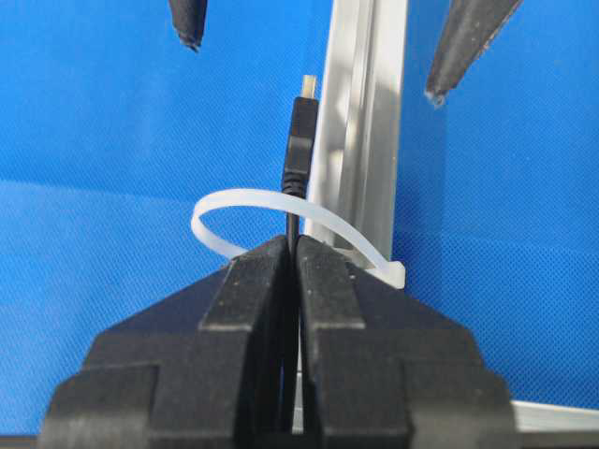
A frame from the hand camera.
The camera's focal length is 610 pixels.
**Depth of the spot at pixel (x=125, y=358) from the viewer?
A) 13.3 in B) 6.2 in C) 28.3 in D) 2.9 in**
D)

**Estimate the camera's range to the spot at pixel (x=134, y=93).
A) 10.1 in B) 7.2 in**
A)

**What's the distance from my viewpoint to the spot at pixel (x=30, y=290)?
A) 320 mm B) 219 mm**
B)

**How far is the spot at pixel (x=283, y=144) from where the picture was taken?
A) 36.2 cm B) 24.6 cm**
B)

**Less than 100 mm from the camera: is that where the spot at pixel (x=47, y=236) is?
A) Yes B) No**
B)

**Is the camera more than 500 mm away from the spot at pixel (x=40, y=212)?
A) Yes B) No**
B)

